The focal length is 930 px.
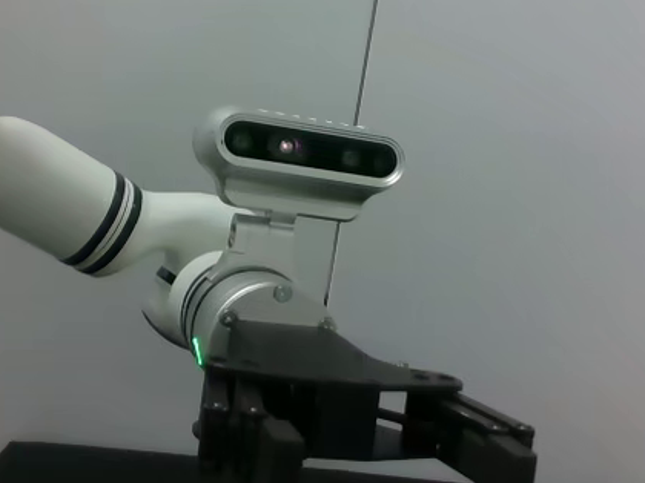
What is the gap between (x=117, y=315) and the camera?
741 millimetres

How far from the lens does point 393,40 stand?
71.9 centimetres

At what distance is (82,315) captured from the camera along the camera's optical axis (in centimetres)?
73.8

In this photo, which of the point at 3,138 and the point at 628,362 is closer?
the point at 3,138

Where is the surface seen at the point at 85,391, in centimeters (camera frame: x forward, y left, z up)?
(75.1, 19.0, -12.0)

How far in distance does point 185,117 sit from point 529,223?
11.45 inches

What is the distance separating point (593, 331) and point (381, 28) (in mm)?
309

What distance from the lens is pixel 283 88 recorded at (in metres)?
0.718

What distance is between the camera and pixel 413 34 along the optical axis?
2.363ft

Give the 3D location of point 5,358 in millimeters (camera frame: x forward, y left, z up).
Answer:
(739, 250, -92)

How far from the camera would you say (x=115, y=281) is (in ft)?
2.411

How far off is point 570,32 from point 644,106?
8.7 cm

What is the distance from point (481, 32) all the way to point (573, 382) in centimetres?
30.3

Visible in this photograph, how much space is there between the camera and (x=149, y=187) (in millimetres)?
724

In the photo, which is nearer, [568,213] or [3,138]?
[3,138]

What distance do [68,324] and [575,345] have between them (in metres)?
0.415

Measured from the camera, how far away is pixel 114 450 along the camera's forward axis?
0.743 m

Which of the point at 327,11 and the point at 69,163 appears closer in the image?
the point at 69,163

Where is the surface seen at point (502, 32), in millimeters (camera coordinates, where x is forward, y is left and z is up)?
(729, -142, 165)

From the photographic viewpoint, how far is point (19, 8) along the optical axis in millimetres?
685

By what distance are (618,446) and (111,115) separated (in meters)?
0.505
